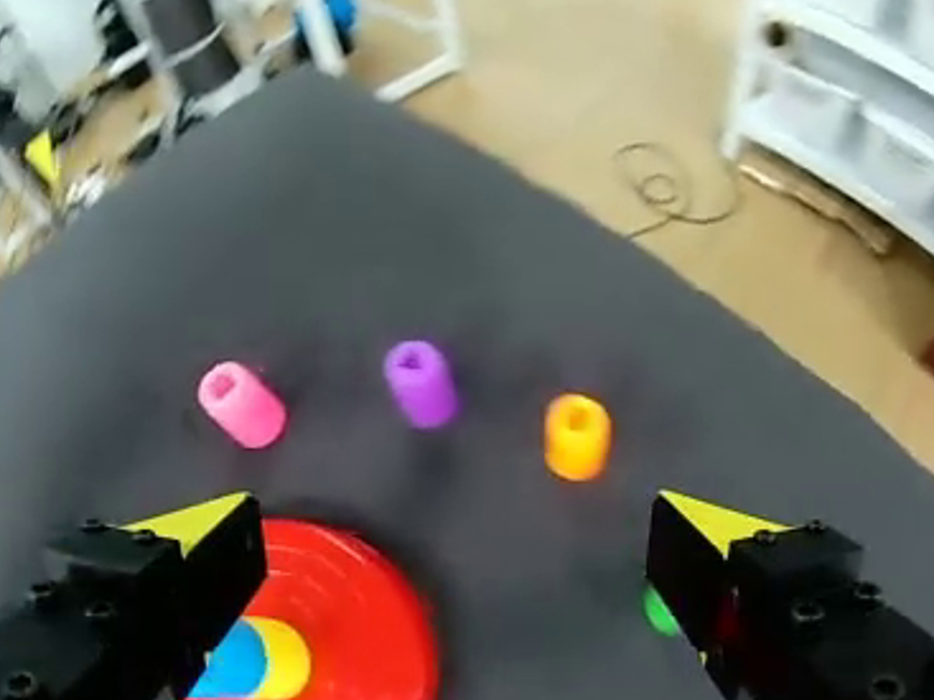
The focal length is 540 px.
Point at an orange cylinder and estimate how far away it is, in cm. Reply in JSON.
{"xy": [573, 421], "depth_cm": 27.8}
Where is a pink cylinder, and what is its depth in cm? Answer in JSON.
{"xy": [235, 395], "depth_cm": 30.1}
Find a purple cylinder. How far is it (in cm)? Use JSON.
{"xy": [416, 370], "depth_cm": 30.3}
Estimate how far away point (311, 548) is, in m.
0.274
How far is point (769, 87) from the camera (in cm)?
139.7
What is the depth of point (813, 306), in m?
1.196
